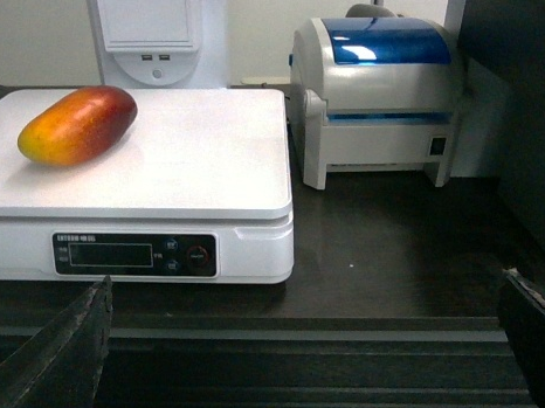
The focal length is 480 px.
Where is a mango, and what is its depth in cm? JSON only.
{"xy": [78, 125], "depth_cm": 40.7}
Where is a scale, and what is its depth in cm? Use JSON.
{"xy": [212, 154], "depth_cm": 45.1}
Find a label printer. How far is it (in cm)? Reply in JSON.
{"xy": [387, 97], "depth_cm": 50.5}
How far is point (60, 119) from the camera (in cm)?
40.3
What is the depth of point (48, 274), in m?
0.396
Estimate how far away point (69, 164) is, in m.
0.415
